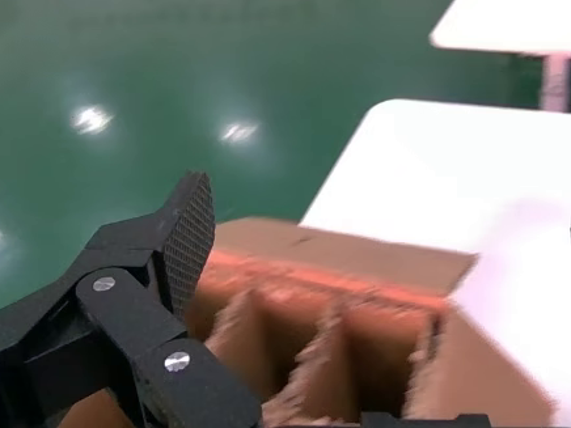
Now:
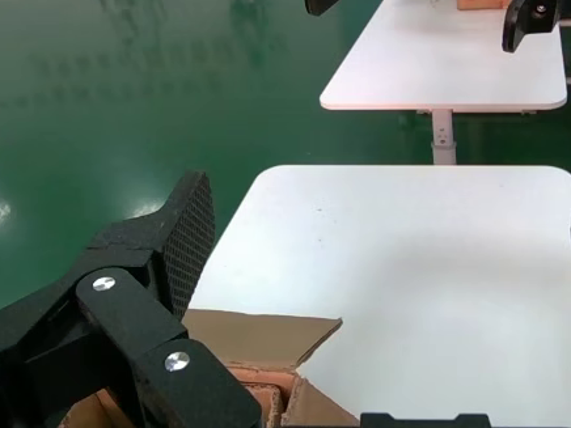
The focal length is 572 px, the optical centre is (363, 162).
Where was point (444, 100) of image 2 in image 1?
[564, 45]
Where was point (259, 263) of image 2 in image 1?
[373, 194]
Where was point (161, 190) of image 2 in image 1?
[261, 114]
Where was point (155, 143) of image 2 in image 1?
[256, 67]
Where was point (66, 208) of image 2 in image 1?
[173, 124]
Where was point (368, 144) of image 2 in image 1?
[466, 84]
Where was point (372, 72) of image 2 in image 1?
[488, 11]
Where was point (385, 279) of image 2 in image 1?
[497, 221]
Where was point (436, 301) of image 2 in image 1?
[548, 249]
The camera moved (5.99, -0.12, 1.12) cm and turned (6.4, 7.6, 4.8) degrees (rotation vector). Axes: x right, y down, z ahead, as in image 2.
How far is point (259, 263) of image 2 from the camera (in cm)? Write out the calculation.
Match in image 1: (373, 194)
Lens distortion: small
Without the rotation = (373, 194) rotated by (-6.4, -7.6, -4.8) degrees = (302, 261)
Disparity in x = 302 - 259 = 43 px
Pixels from centre = 302 - 363 = -61 px
Depth = (focal length * move right - pixels from centre * move ahead) / disparity = (572 * 5.99 - (-61) * 1.12) / 43 = (3426.28 - (-68.32)) / 43 = 3494.6 / 43 = 81.3 cm
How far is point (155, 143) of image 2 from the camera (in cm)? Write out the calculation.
Match in image 1: (256, 67)
Lens distortion: small
Without the rotation = (256, 67) rotated by (-6.4, -7.6, -4.8) degrees = (172, 142)
Disparity in x = 172 - 155 = 17 px
Pixels from centre = 172 - 363 = -191 px
Depth = (focal length * move right - pixels from centre * move ahead) / disparity = (572 * 5.99 - (-191) * 1.12) / 17 = (3426.28 - (-213.92)) / 17 = 3640.2 / 17 = 214.1 cm
